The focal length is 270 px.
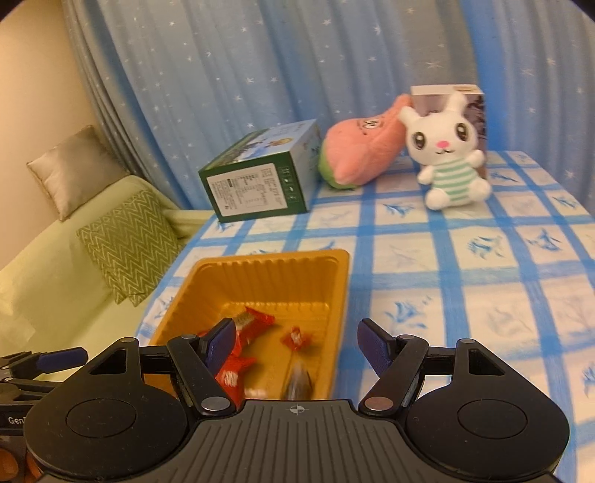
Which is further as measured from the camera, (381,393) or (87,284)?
(87,284)

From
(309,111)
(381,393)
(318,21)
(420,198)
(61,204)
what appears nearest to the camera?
(381,393)

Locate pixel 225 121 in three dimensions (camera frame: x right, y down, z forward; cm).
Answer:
(-26.3, -50.0, 91.7)

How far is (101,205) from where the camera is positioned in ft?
3.393

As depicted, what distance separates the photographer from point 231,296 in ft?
1.281

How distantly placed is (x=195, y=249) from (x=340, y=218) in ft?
0.968

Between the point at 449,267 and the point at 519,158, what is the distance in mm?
458

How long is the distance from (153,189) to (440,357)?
1456mm

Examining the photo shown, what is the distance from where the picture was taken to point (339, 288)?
0.278 meters

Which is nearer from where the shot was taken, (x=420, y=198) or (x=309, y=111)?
(x=420, y=198)

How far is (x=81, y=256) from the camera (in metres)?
0.955

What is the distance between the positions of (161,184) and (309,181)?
106.6 cm

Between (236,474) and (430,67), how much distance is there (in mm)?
715

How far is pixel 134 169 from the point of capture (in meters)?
1.266

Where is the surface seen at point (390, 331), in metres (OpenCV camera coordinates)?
(0.105, 0.084, 0.291)

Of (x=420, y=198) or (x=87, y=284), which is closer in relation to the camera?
(x=420, y=198)

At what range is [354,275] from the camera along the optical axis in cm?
37.2

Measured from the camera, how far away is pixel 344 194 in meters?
0.545

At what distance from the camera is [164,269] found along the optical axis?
113.5 centimetres

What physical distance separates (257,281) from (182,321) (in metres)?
0.112

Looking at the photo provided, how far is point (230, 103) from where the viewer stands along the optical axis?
0.837 metres

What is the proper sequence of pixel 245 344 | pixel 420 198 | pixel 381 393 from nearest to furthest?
pixel 381 393 < pixel 245 344 < pixel 420 198

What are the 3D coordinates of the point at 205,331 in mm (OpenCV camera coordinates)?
(-121, 99, 347)
